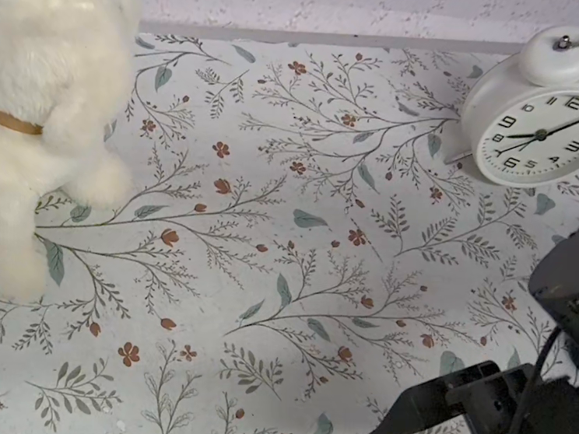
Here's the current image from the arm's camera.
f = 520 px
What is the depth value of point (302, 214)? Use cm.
The estimated depth of point (302, 214) from the camera is 48.8 cm.
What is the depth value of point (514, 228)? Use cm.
The estimated depth of point (514, 228) from the camera is 57.6 cm.
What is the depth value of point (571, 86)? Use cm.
The estimated depth of point (571, 86) from the camera is 51.0 cm.
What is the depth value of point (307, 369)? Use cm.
The estimated depth of point (307, 369) from the camera is 40.7 cm.
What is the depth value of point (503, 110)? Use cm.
The estimated depth of point (503, 110) from the camera is 53.7 cm.
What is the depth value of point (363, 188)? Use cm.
The estimated depth of point (363, 188) from the camera is 53.2 cm.
